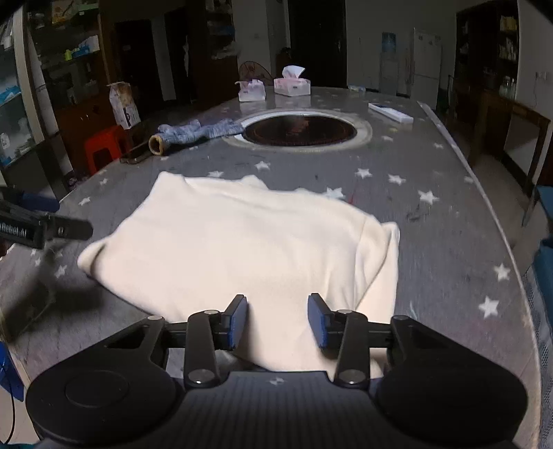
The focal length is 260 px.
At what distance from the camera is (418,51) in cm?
278.5

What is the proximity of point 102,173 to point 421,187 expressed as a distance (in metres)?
0.56

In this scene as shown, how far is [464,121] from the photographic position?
2971 millimetres

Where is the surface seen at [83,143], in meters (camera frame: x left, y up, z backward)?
(1.577, 0.783, -1.561)

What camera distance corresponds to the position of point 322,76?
3.97 m

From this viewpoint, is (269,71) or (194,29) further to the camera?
(269,71)

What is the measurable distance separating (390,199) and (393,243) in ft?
0.35

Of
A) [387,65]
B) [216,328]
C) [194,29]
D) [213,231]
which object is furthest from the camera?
[387,65]

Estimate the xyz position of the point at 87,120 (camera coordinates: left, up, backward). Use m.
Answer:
(1.585, 0.998, -1.548)

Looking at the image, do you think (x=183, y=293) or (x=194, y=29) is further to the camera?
(x=194, y=29)

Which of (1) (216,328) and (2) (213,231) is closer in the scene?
(1) (216,328)

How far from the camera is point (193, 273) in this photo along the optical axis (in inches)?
7.25

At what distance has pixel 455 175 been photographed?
0.33m

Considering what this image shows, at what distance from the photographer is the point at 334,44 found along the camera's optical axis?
11.598 feet

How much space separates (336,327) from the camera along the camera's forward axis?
100mm

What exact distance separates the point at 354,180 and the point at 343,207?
107 millimetres

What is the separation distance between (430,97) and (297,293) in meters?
4.64

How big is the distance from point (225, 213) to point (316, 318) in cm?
14.0

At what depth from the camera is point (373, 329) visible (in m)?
0.09

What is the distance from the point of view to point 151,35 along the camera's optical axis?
10.675 feet

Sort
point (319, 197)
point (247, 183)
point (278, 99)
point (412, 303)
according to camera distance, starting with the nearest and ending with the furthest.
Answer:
point (412, 303)
point (319, 197)
point (247, 183)
point (278, 99)

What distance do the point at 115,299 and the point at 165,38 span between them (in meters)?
5.11

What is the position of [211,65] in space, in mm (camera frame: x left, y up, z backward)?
(960, 2563, -3072)
